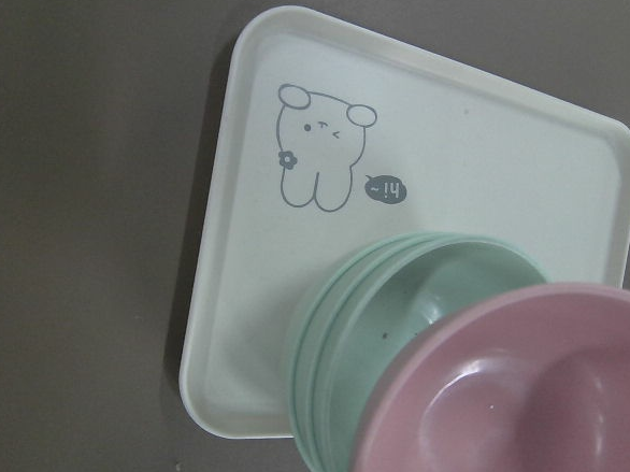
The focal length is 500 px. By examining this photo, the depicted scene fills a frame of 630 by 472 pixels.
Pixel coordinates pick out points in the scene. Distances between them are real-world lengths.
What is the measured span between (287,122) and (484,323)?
0.467ft

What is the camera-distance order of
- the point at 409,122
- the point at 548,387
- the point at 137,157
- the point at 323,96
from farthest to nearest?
the point at 409,122, the point at 323,96, the point at 137,157, the point at 548,387

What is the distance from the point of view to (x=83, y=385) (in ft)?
0.773

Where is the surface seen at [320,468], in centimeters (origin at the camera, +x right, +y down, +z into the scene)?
(0.2, 9.8, 21.0)

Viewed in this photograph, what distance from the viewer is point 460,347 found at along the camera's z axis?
0.671ft

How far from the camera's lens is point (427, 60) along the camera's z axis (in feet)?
0.965

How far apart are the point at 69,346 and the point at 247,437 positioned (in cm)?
10.1

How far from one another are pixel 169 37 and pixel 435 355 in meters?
0.191

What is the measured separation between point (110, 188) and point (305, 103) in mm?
109

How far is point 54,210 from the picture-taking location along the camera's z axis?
226mm

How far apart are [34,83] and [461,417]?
0.237m

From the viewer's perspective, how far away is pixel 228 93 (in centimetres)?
24.8

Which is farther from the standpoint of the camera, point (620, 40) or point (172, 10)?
point (620, 40)

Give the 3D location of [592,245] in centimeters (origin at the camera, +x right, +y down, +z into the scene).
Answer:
(20.2, 0.7, 36.3)

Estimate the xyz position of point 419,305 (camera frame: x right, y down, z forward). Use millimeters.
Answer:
(57, 38, 273)

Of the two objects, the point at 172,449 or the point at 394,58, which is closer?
the point at 172,449

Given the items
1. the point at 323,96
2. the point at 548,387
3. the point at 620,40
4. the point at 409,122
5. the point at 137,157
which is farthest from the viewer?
the point at 620,40

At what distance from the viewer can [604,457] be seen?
20.7 cm

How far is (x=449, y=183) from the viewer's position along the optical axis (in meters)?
0.310

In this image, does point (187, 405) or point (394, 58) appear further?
point (394, 58)

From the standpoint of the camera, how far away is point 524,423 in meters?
0.217

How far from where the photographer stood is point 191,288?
0.252 metres

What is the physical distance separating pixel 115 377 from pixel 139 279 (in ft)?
0.161
